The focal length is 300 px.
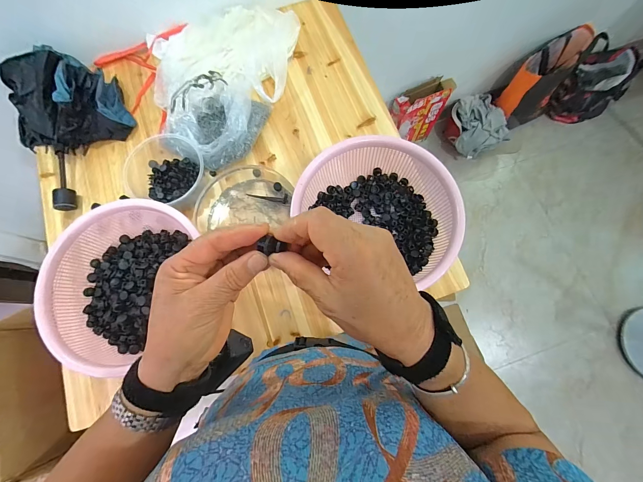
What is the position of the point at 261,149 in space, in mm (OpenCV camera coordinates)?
(-131, -201, 647)

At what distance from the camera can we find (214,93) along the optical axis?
628 mm

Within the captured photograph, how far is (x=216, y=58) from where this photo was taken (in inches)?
24.75

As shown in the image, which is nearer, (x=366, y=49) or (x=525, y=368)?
(x=525, y=368)

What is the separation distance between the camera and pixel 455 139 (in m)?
1.350

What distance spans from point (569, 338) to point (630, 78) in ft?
3.683

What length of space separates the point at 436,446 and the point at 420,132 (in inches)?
56.05

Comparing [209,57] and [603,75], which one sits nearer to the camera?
[209,57]

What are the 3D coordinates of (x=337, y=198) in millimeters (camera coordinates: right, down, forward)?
(30, -83, 580)

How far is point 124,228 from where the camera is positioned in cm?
62.4

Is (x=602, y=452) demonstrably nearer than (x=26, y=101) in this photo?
No

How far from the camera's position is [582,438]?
1196 millimetres

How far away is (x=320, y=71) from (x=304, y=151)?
0.679ft

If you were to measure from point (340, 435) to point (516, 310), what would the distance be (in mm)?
1378

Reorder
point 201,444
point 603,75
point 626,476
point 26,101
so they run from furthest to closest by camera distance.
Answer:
point 603,75
point 626,476
point 26,101
point 201,444

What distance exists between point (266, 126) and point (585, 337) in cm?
154.3

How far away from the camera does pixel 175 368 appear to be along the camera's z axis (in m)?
0.223

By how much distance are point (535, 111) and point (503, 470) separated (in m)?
1.568

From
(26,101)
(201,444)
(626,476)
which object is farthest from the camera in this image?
(626,476)

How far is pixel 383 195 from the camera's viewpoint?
58.4 cm

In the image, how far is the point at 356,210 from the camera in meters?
0.590

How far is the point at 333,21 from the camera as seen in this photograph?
722 millimetres

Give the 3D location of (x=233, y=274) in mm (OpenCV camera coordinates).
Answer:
(-67, 26, 225)
